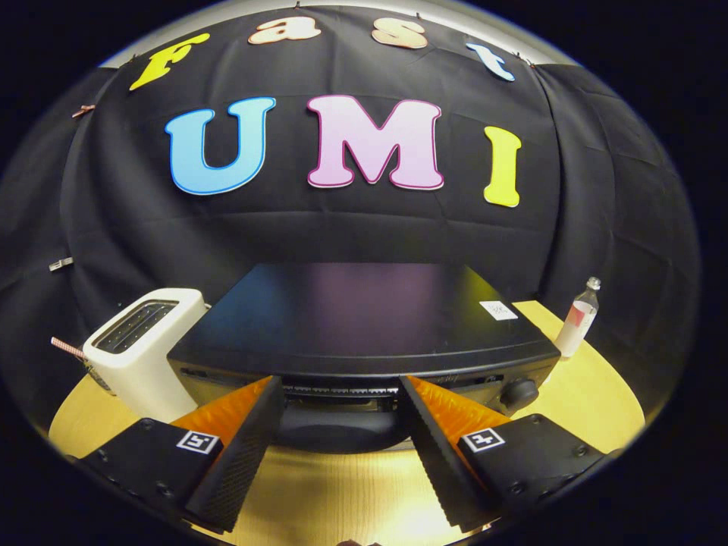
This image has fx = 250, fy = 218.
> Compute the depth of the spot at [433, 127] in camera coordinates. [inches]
23 inches
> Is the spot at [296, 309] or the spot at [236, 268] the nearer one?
the spot at [296, 309]
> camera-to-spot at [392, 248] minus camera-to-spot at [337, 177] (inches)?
4 inches
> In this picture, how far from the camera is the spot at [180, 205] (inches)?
20 inches
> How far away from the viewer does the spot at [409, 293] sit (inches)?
10 inches
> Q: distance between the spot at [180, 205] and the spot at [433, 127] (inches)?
30 inches
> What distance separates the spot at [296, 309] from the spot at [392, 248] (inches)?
20 inches
